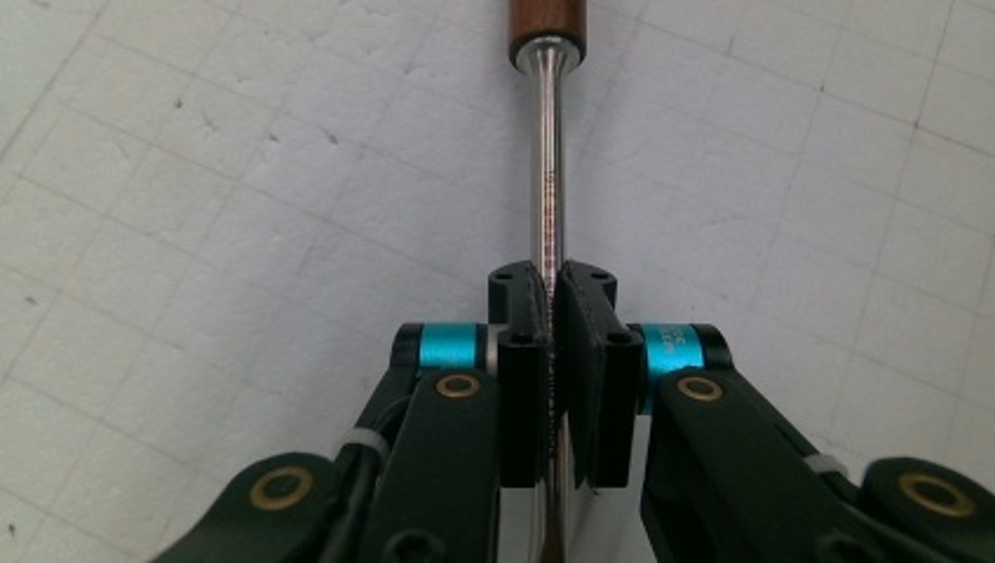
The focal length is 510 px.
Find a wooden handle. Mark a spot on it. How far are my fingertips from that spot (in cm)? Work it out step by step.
Where the fingertips would meet: at (541, 314), depth: about 11.4 cm
Wooden handle: at (557, 24), depth: about 9.3 cm
Ahead = object depth - fingertip depth = 9.3 - 11.4 = -2.1 cm
Right of the fingertips: about 0.1 cm
Down from the fingertips: about -5.4 cm
Total distance = sqrt(ahead^2 + right^2 + down^2) = sqrt((-2.1)^2 + 0.1^2 + (-5.4)^2) = 5.8 cm
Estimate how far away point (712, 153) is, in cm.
12.2
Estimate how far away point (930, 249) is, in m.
0.12
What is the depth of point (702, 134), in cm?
12.3
